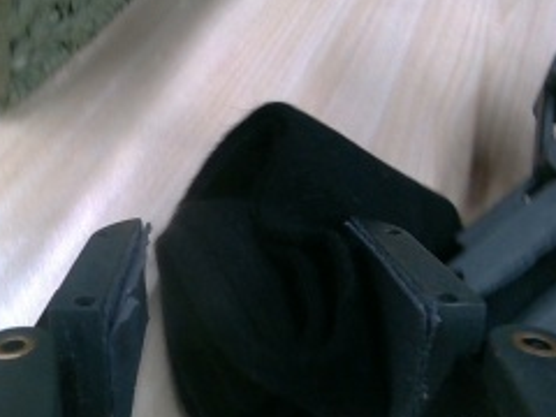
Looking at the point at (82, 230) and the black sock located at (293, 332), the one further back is the point at (82, 230).
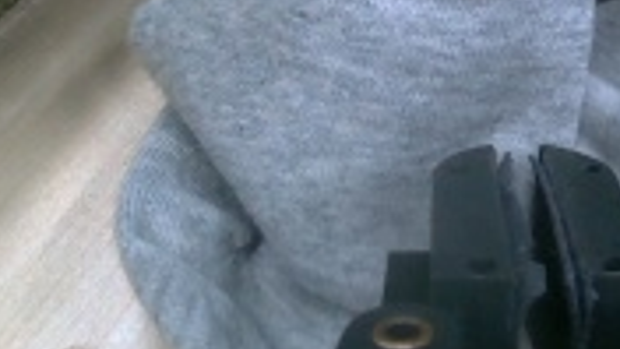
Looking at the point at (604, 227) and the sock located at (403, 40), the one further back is the sock located at (403, 40).
